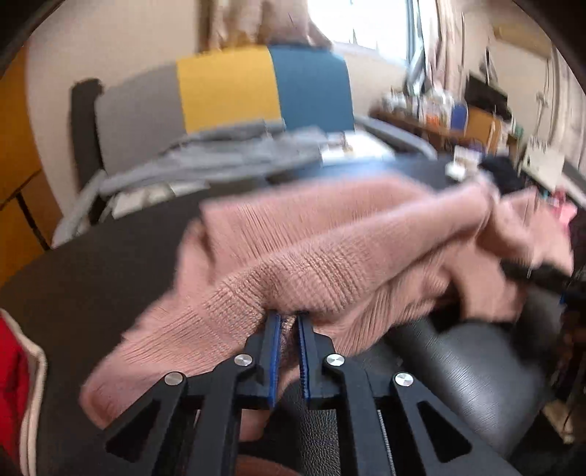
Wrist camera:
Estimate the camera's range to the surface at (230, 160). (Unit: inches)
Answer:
24.4 inches
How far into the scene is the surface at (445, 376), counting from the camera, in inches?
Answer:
5.2 inches
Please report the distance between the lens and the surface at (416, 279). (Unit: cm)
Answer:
14.5 centimeters
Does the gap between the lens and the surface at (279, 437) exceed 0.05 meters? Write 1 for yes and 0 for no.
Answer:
1
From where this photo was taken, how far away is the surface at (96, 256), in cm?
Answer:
25.6 centimeters
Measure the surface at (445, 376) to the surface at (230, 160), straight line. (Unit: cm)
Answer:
69.1 centimeters
